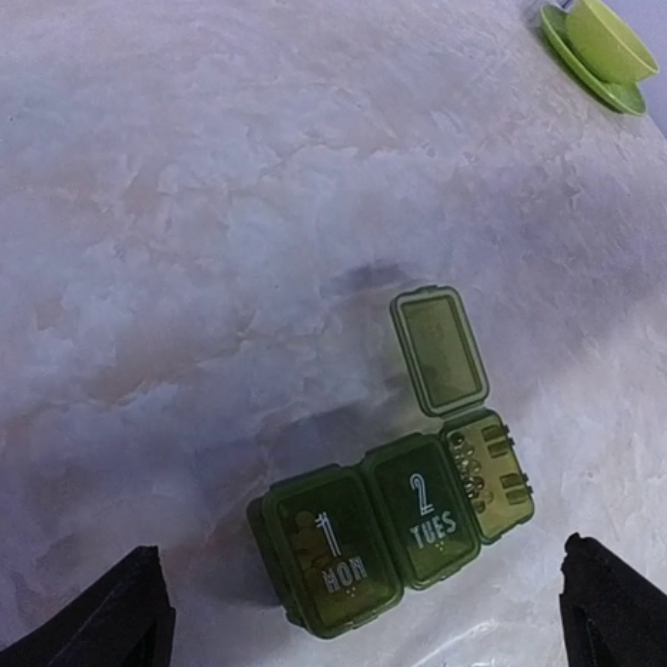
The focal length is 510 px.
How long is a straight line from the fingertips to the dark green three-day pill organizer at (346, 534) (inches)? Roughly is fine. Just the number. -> 1
